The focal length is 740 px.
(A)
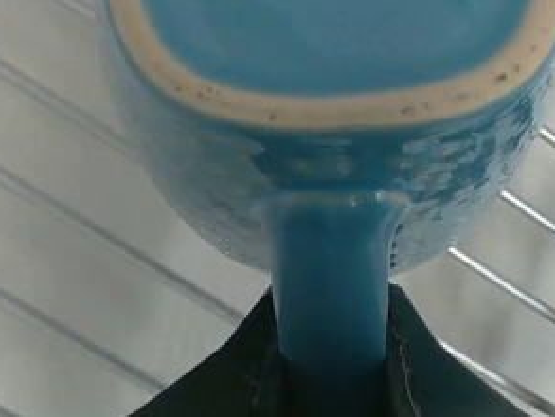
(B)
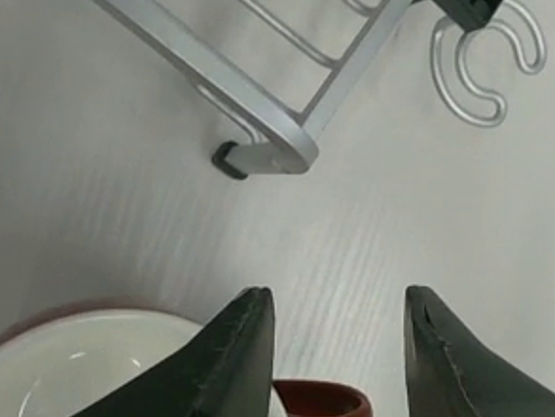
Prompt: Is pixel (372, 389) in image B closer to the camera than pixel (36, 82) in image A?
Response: no

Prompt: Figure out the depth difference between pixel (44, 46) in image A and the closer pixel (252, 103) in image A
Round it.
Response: ~0.15 meters

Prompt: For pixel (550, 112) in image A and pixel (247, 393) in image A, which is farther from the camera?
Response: pixel (550, 112) in image A

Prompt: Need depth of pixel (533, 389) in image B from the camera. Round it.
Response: ~0.09 meters

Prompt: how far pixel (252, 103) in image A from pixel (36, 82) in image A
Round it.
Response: ~0.17 meters

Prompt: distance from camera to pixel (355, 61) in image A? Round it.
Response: ~0.08 meters

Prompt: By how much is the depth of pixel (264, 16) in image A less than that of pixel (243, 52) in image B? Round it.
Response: 0.22 meters

